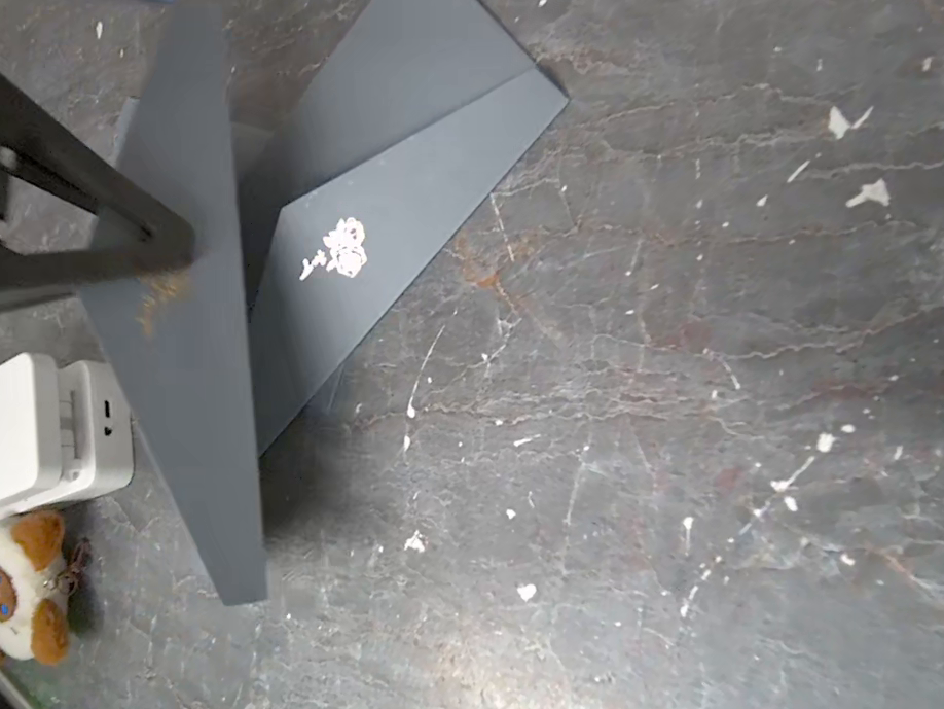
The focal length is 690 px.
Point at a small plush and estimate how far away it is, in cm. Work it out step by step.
Position in the image: (11, 570)
Edge pixels: (12, 519), (17, 657)
Size in the image = sqrt((17 - 12)^2 + (657 - 519)^2) = 138 px
True size: about 7.1 cm
Depth = focal length * true size / size in the image = 690 * 7.1 / 138 = 35.5 cm
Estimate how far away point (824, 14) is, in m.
0.223
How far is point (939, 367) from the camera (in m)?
0.200
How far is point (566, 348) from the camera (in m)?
0.259
